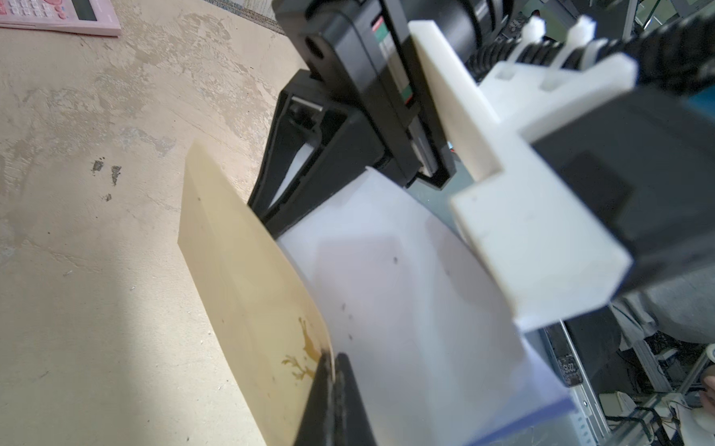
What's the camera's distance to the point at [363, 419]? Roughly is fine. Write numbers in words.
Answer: seven centimetres
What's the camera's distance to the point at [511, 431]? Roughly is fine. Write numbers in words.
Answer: eight centimetres
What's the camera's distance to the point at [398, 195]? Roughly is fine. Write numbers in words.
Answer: ten centimetres
